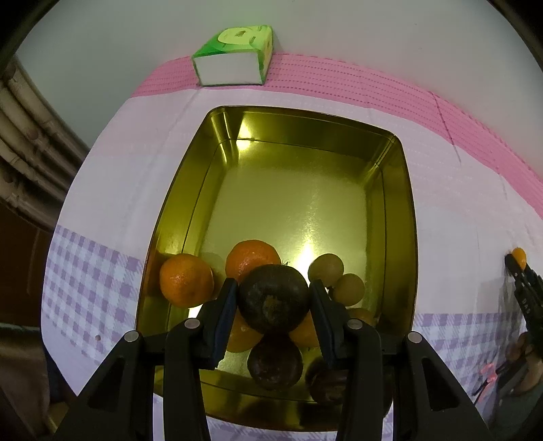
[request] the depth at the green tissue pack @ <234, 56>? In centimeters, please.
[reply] ~19.5 cm.
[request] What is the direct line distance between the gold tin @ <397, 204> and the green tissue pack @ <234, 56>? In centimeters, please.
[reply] ~25.6 cm.
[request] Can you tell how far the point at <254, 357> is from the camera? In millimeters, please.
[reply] ~121 mm.
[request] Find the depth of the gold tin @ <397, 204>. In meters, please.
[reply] ~0.148 m.
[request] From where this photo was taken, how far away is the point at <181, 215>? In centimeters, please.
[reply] ~15.3 cm.
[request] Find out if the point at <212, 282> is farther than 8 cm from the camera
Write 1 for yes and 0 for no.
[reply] 1
